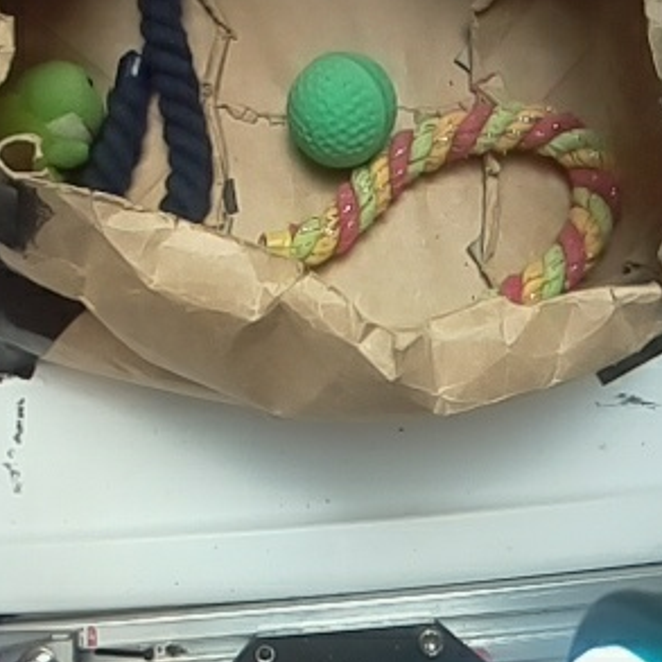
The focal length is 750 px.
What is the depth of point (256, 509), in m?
0.288
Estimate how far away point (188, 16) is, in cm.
29.4
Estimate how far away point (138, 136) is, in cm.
28.5
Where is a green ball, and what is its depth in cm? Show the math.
Location: (344, 111)
Opposite edges: (341, 53), (341, 168)
Size in the image = 168 - 53 = 115 px
True size: about 4.2 cm
Distance from the camera = focal length * true size / size in the image = 750 * 4.2 / 115 = 27.4 cm
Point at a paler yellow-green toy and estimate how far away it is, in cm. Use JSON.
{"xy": [41, 111], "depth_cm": 26.5}
